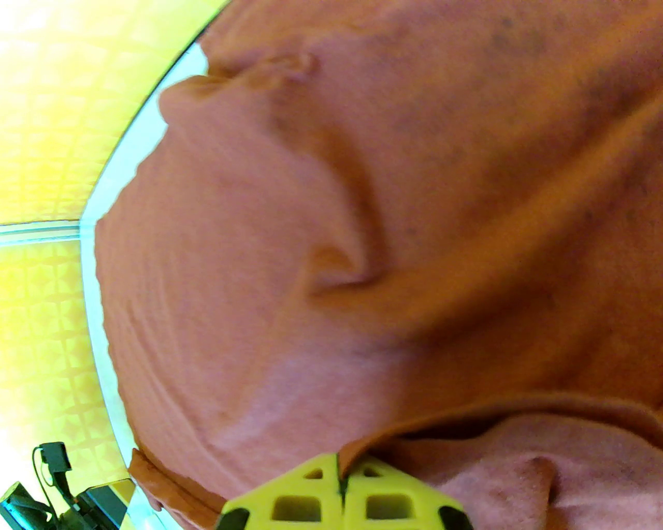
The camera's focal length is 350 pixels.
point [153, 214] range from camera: 237 mm
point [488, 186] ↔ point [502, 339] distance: 47 mm
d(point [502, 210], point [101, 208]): 452 mm
